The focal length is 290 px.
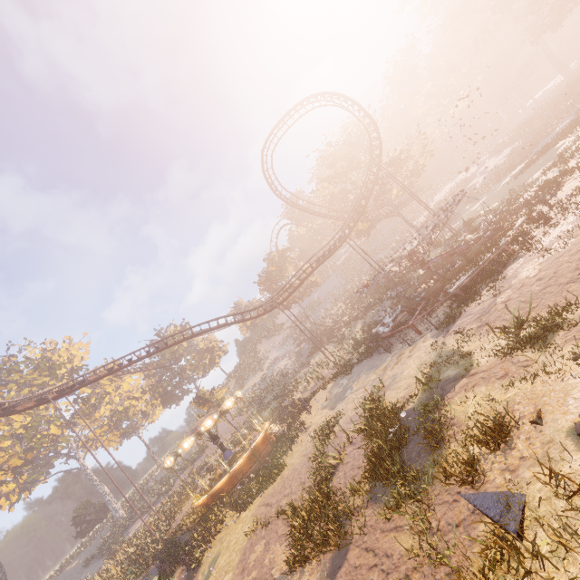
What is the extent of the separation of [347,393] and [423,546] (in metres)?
13.0

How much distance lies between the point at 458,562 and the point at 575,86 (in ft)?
206

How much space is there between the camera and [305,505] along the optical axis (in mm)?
10320

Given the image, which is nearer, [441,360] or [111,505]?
[441,360]

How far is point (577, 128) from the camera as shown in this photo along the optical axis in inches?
975

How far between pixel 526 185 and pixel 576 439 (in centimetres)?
2808

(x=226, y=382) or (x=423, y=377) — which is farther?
(x=226, y=382)

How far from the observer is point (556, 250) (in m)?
11.1

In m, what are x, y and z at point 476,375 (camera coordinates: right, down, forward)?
(5.80, 2.67, 9.03)

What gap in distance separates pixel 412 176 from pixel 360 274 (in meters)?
22.2

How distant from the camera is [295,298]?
49375 mm

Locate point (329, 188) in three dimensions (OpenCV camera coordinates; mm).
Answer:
(5896, -15249, 43375)

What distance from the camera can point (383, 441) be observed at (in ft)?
32.9

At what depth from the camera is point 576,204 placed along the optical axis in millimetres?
13234

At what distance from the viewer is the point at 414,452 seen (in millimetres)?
8336

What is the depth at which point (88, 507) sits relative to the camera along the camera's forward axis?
4391 centimetres

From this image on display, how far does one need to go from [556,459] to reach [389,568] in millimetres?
3915

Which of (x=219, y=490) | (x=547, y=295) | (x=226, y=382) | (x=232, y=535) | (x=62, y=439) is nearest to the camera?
(x=547, y=295)

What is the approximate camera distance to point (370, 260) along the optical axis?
63.1m

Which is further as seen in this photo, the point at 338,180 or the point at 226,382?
the point at 226,382

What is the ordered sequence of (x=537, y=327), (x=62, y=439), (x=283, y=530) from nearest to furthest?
(x=537, y=327) → (x=283, y=530) → (x=62, y=439)

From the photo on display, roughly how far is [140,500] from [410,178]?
65.0m

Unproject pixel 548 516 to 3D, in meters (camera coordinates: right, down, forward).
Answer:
(3.97, 3.47, 4.45)
